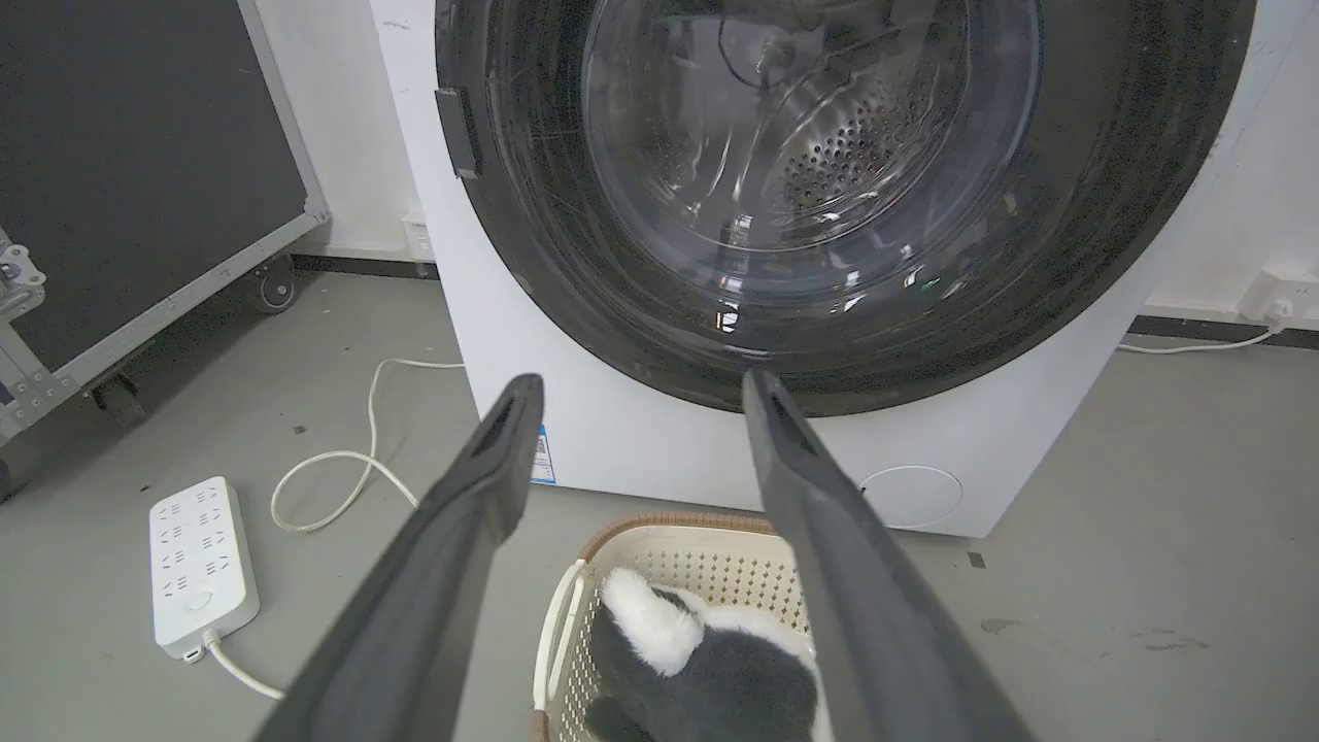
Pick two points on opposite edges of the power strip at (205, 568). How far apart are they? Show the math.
True size ≈ 11.0 cm
Edges: (152, 580), (249, 560)
Size in pixels = √((249 − 152)² + (580 − 560)²) = 99 px
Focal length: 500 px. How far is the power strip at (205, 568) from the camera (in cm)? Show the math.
Depth = focal length × true size ÷ size in pixels = 500 × 11.0 ÷ 99 = 55.6 cm
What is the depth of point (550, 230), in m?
0.40
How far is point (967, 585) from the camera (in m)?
0.57
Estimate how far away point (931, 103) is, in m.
0.36
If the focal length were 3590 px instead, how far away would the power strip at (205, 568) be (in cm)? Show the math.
Depth = focal length × true size ÷ size in pixels = 3590 × 11.0 ÷ 99 = 398.9 cm
